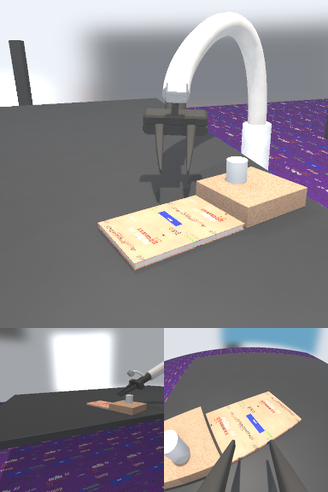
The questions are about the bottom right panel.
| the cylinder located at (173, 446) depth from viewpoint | 4in |
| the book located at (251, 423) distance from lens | 8in |
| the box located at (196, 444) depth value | 6in |
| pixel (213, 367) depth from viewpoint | 18in |
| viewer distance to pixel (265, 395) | 11in |
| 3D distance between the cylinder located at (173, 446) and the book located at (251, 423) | 6in |
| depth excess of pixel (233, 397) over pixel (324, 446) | 4in |
